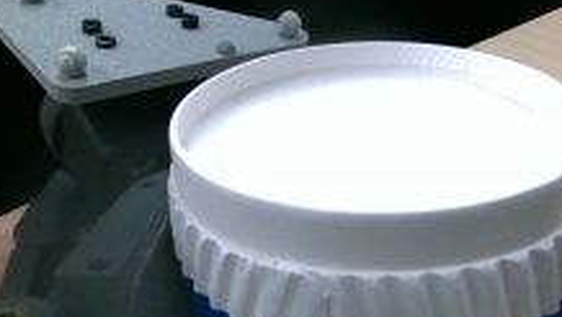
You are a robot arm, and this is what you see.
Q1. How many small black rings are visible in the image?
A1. Four small black rings are visible.

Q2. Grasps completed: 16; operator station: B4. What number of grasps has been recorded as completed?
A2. 16 grasps

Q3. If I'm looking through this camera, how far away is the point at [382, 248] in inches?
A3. about 2.3 in

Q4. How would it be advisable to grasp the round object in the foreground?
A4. It should be held gently and evenly around its outer side.

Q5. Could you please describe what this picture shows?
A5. A large, round white object with a raised rim and a ridged side stands in the foreground, with a flat grey plate bearing small balls and black rings behind it at the upper left.

